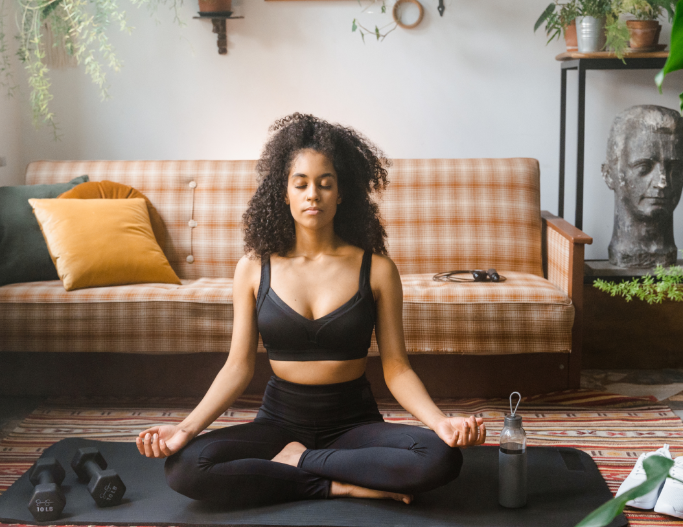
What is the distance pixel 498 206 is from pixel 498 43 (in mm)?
864

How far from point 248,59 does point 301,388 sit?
2.06 m

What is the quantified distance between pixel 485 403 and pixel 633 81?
1.75 metres

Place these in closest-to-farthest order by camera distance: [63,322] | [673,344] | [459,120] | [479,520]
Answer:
[479,520] < [63,322] < [673,344] < [459,120]

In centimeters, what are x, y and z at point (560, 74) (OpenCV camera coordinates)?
(100, -86, 339)

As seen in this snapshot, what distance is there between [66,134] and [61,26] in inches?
19.1

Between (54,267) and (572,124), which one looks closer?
(54,267)

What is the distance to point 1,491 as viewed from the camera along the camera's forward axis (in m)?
1.93

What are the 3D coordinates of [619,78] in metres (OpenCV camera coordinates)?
(1.27, -0.85, 3.40)

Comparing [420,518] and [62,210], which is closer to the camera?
[420,518]

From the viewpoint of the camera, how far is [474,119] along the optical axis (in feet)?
11.3

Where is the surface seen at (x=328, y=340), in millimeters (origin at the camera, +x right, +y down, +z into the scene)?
(-31, 190, 1801)

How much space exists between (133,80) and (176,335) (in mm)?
1487

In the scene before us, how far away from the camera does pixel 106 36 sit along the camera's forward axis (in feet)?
11.0

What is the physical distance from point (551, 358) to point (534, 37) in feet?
5.18

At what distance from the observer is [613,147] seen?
306 centimetres

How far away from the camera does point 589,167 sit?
346cm

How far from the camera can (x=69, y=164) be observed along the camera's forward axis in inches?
122

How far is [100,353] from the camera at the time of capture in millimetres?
2582

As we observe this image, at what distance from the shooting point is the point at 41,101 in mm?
3327

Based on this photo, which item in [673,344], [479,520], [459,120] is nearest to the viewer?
[479,520]

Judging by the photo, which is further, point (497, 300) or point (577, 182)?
point (577, 182)

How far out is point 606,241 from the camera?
11.6ft
